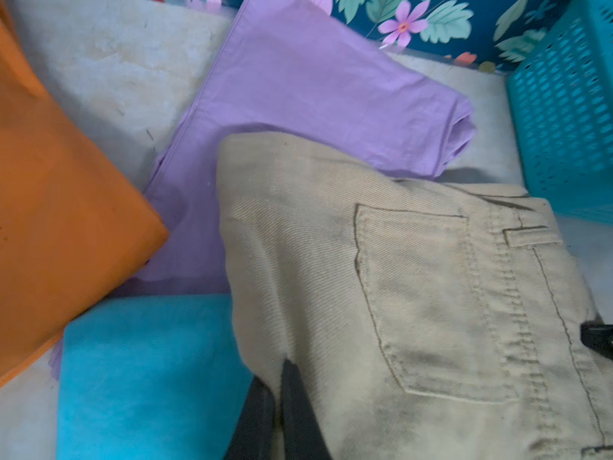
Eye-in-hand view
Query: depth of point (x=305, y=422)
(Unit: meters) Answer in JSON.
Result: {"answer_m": 0.067}
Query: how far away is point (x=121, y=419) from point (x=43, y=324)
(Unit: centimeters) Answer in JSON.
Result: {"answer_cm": 6.4}
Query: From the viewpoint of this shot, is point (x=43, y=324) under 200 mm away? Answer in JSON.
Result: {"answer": true}
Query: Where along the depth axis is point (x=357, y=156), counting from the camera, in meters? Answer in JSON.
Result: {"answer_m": 0.252}
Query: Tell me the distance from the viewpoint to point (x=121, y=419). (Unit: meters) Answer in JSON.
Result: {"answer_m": 0.126}
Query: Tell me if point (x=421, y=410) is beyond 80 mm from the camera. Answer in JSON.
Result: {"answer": true}
